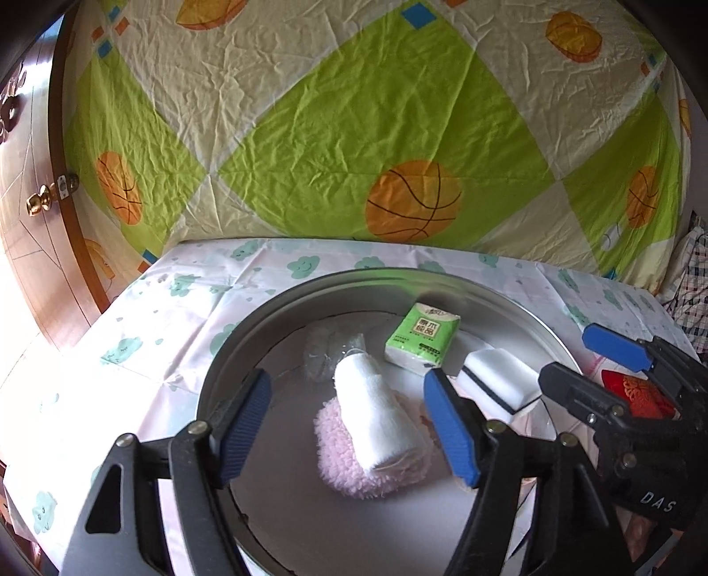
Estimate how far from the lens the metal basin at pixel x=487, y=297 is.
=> 9.0 inches.
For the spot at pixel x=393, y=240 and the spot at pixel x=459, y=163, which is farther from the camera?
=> The spot at pixel x=393, y=240.
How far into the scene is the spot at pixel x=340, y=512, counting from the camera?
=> 5.3 inches.
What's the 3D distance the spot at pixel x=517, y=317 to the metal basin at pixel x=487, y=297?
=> 1.4 inches.
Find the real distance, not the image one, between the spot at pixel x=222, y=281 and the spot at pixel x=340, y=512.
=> 12.7 inches.
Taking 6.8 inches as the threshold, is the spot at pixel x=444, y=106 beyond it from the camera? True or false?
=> True.
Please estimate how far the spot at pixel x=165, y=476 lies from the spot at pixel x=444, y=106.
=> 16.7 inches.
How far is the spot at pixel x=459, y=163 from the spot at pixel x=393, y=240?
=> 6.5 inches.
